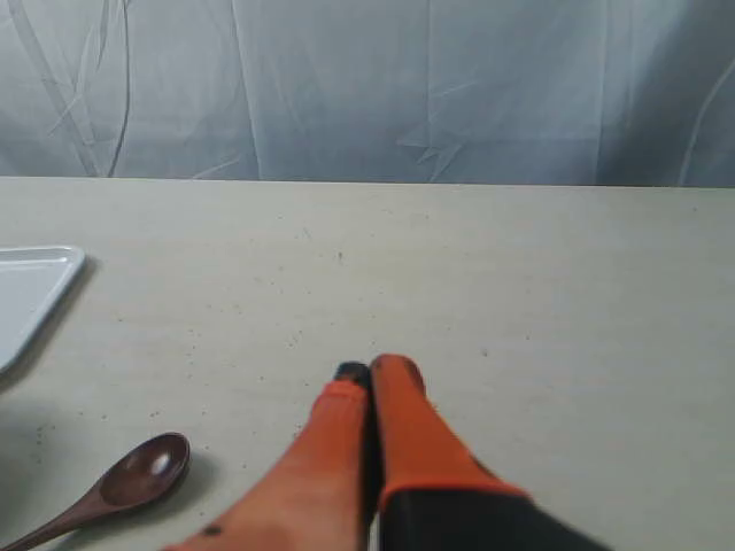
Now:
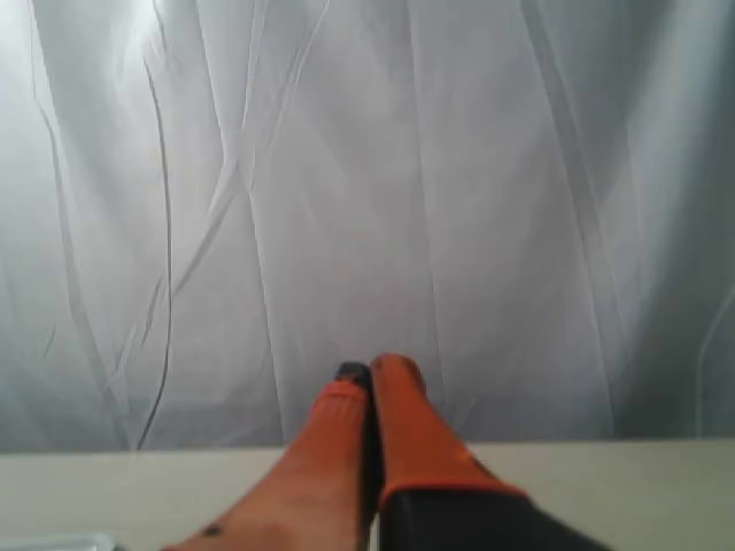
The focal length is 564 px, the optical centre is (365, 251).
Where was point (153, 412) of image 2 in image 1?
[120, 142]
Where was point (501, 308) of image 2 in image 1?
[502, 41]
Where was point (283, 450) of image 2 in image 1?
[258, 181]
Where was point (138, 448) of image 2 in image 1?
[108, 176]
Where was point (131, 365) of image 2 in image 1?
[90, 88]
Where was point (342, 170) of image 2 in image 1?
out of view
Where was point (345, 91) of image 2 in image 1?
out of view
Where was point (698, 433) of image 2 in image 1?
[680, 185]
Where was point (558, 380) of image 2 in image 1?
[550, 126]
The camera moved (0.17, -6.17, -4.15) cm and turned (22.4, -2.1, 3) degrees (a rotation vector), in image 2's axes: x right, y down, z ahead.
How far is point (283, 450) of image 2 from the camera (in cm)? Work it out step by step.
Same point in image 1: (258, 181)
Lens distortion: small
Without the rotation = (258, 181) rotated by (-22.4, 2.1, -3) degrees = (279, 411)
Shift in y = 411 - 450 = -39 px
Pixels from centre = 411 - 251 = 160 px
Depth = (focal length · move down - pixels from centre · move ahead) / shift = (564 · (-6.17) - 160 · (-4.15)) / (-39) = (-3479.88 - (-664)) / (-39) = -2815.88 / (-39) = 72.2 cm
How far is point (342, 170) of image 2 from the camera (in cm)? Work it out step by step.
Same point in image 1: out of view, so can't triangulate
Estimated depth ≈ 78.2 cm
